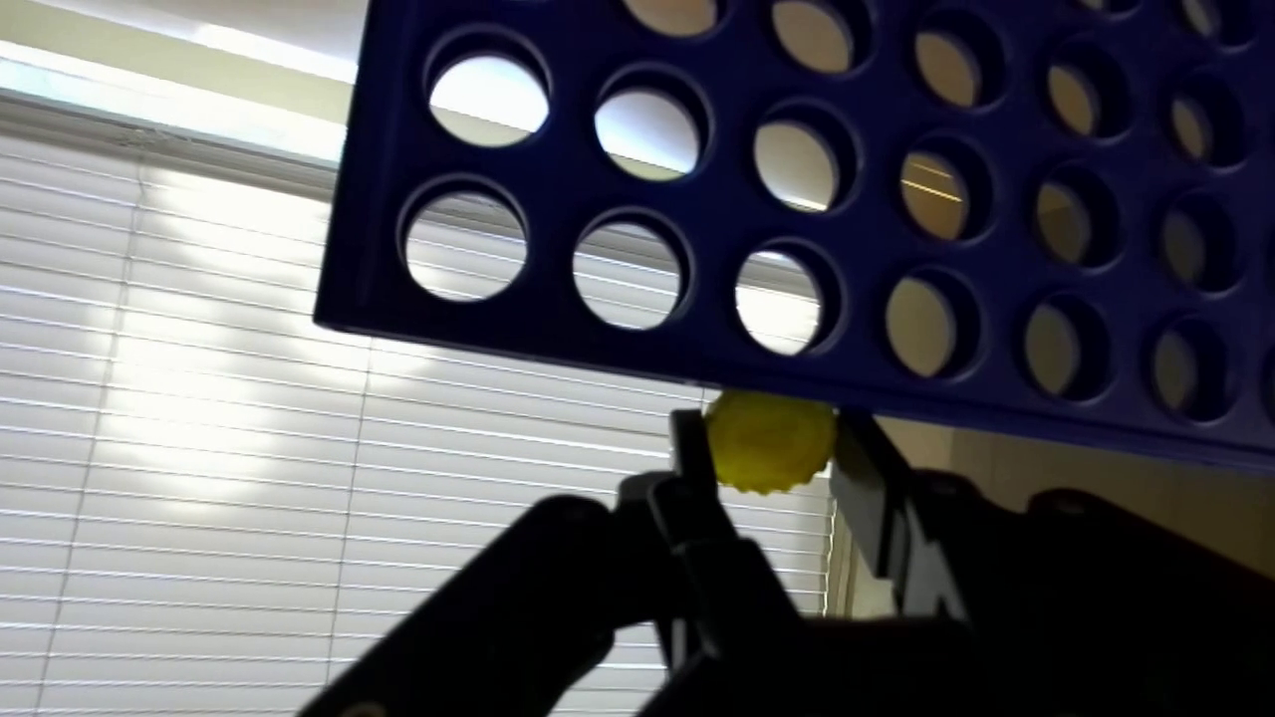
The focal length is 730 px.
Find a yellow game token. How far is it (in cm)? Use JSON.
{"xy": [768, 444], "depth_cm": 15.8}
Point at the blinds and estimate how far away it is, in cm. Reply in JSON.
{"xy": [418, 549], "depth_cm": 67.5}
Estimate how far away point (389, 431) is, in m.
0.672
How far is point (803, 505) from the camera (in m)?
0.800
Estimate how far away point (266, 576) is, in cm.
62.9
